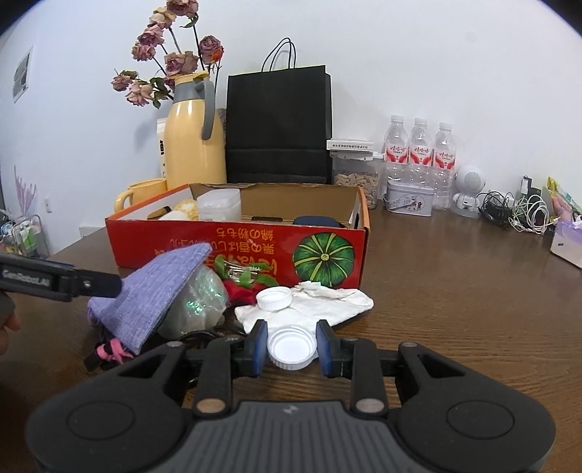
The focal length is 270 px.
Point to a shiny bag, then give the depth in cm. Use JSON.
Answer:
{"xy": [198, 302], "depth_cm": 19.4}

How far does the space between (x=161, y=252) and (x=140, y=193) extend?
316 mm

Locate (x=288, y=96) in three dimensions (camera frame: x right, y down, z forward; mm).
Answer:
(-8, -381, 541)

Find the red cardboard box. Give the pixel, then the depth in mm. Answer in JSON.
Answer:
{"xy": [255, 251], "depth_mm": 270}

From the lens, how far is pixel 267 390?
0.169m

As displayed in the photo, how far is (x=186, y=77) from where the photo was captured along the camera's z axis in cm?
44.8

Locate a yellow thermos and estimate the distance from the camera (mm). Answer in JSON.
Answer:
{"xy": [193, 138], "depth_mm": 491}

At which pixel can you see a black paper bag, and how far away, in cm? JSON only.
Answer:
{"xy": [278, 124], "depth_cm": 57.6}

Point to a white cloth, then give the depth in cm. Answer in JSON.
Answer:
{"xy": [327, 306], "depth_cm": 22.5}

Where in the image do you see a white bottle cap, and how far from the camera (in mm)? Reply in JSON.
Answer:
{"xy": [291, 348], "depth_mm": 129}

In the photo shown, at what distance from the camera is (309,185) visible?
0.456 metres

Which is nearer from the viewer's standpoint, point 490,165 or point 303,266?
point 303,266

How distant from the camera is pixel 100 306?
0.203 metres

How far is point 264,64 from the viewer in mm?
603

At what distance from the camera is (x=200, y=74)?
434mm

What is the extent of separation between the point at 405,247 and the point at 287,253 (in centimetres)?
21.8

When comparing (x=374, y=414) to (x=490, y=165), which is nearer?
(x=374, y=414)

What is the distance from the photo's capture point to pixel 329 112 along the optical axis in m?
0.559

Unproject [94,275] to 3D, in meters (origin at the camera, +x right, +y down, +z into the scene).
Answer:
(-0.140, 0.009, 0.154)

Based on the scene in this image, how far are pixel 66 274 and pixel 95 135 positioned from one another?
113.0cm

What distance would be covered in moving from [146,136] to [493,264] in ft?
3.426

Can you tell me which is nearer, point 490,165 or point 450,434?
point 450,434

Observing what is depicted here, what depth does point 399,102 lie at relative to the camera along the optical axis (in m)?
0.569
